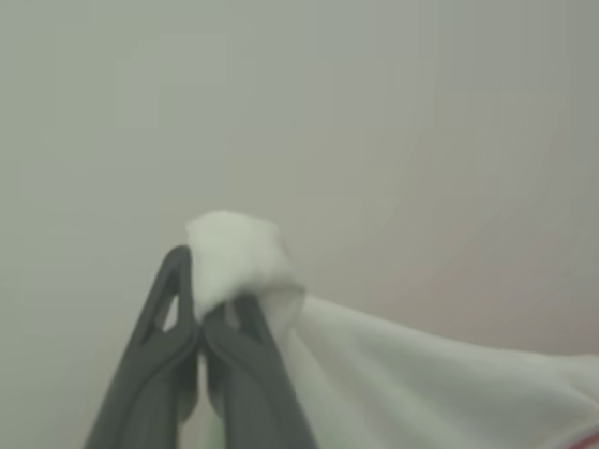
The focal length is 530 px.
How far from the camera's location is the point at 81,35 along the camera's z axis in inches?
12.35

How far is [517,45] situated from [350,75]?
0.14 meters

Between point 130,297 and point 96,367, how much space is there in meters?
0.05

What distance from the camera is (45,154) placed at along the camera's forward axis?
0.989ft

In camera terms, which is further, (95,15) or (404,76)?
(404,76)

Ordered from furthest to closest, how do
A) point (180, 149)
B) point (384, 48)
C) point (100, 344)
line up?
point (384, 48), point (180, 149), point (100, 344)

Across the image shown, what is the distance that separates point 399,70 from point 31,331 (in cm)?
30.9

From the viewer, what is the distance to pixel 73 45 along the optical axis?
31.1 cm

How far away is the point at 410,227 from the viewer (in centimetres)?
44.1

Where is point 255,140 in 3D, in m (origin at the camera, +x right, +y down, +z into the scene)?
(-0.032, -0.059, 0.370)

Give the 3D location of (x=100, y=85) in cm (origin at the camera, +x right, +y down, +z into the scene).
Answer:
(-12.7, -8.9, 32.1)

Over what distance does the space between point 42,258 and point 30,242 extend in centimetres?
1.2

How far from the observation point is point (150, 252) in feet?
1.05

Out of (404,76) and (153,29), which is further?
(404,76)

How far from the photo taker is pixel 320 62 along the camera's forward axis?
1.237ft

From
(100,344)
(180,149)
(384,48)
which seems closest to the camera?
(100,344)

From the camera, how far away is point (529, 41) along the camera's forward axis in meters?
0.42

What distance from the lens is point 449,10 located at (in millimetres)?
398

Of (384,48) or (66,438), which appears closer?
(66,438)

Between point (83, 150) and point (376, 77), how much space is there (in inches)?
8.47

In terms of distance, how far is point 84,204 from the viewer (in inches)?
12.18

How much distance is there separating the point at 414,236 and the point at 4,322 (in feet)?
1.02

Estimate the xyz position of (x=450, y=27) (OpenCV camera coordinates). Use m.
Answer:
(0.109, -0.145, 0.402)
